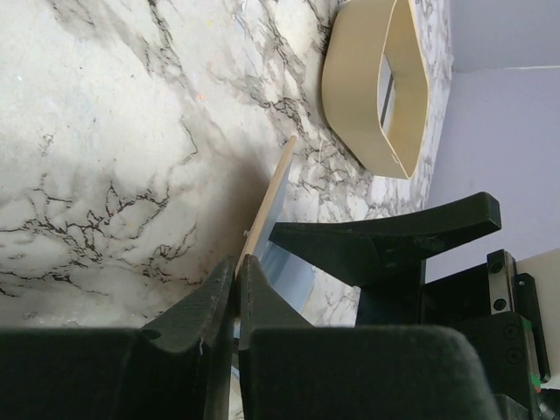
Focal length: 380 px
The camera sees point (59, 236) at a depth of 12.0 centimetres.
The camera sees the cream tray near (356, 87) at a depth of 25.1 centimetres.
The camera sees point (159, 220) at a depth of 15.8 centimetres.
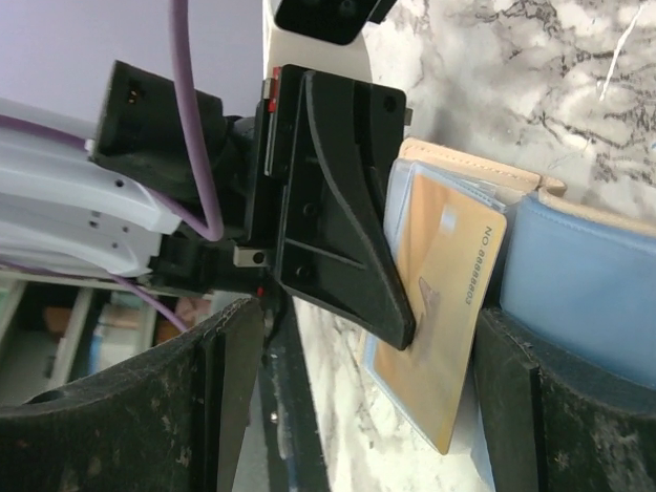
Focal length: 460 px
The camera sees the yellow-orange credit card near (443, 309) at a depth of 15.5 centimetres.
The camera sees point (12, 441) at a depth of 5.3 centimetres.
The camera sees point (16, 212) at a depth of 38.3 centimetres.
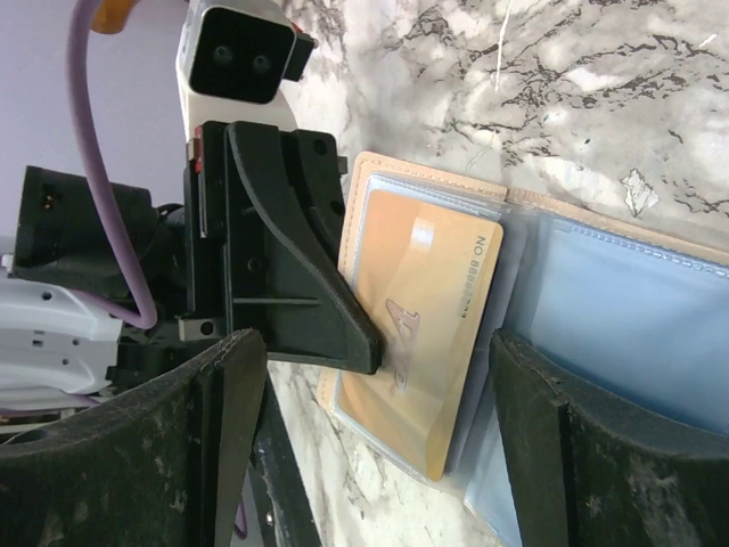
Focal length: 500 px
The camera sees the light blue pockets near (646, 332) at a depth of 10.7 centimetres.
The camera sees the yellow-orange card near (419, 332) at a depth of 15.7 centimetres.
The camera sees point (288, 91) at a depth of 43.6 centimetres.
